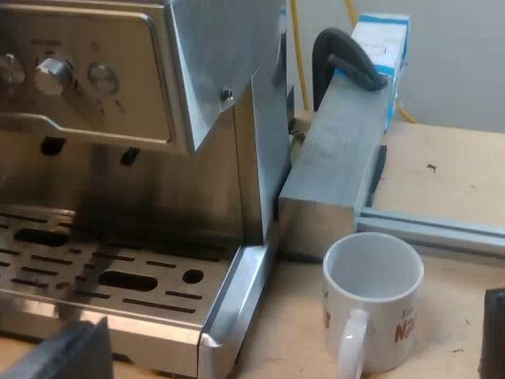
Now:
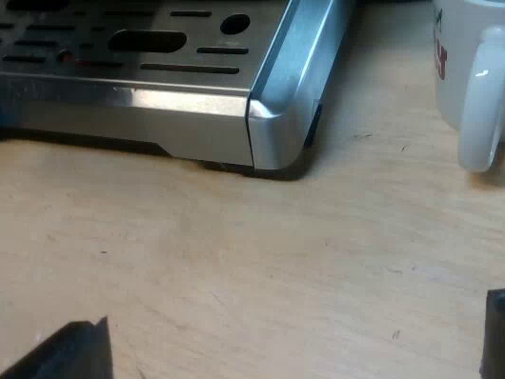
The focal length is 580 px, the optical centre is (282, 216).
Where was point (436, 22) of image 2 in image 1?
[324, 296]
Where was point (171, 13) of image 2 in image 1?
[146, 262]
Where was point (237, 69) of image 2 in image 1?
[194, 310]
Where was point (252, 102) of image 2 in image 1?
[203, 335]
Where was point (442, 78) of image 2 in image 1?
[327, 328]
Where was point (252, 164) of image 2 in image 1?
[196, 376]
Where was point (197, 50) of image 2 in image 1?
[165, 293]
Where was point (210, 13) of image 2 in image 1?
[175, 266]
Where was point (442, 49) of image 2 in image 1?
[327, 312]
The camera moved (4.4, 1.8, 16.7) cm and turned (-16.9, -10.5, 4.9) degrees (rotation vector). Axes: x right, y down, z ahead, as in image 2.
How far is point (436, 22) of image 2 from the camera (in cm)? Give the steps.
Same point in image 1: (324, 296)
Lens distortion: small
Corrected for the turn = (324, 296) rotated by (16.9, 10.5, -4.9) degrees = (434, 114)
Disparity in y = 114 − 22 = 92 px
Pixels from centre = 114 − 216 = -102 px
Depth = (focal length × move down − pixels from centre × move ahead) ÷ disparity = (580 × 1.8 − (-102) × 16.7) ÷ 92 = (1044 − (-1703.4)) ÷ 92 = 2747.4 ÷ 92 = 29.9 cm
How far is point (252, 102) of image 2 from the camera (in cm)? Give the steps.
Same point in image 1: (203, 335)
Lens distortion: small
Corrected for the turn = (203, 335) rotated by (16.9, 10.5, -4.9) degrees = (314, 163)
Disparity in x = 314 − 252 = 62 px
Pixels from centre = 314 − 282 = 32 px
Depth = (focal length × move right − pixels from centre × move ahead) ÷ disparity = (580 × 4.4 − 32 × 16.7) ÷ 62 = (2552 − 534.4) ÷ 62 = 2017.6 ÷ 62 = 32.5 cm
